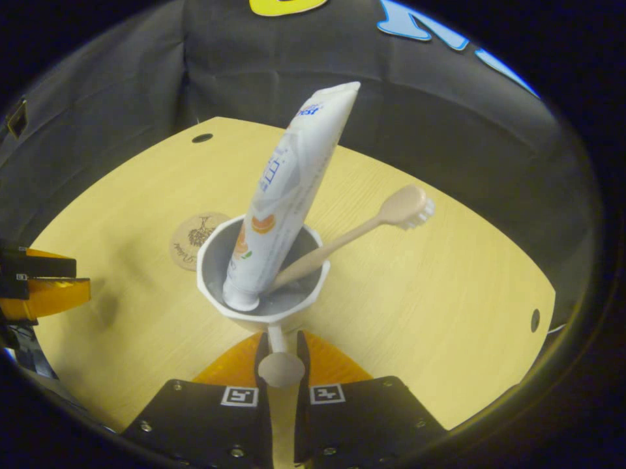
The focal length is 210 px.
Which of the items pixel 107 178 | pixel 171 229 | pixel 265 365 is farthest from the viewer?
pixel 107 178

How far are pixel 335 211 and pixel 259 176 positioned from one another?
14.7 cm

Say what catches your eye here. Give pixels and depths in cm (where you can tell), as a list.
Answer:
- leaning toothpaste tube (289, 196)
- round cork coaster (196, 240): 23.9 cm

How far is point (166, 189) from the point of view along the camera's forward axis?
30.5 centimetres

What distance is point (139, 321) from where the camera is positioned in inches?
6.35

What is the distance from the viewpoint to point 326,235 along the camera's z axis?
0.27 metres

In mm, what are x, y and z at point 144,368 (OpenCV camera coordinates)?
(-177, 171, 125)

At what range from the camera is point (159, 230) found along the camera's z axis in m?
0.25

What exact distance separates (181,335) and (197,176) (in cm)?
30.8

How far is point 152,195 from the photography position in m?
0.29

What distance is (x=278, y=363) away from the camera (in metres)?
0.09

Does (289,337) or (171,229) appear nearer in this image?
(289,337)

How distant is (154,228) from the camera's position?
249 mm

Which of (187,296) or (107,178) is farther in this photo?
(107,178)

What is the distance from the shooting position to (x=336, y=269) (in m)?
0.23

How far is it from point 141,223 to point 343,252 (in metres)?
0.31

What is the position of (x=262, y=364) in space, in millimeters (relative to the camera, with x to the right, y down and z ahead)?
(-22, 74, 84)

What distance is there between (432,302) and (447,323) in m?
0.04
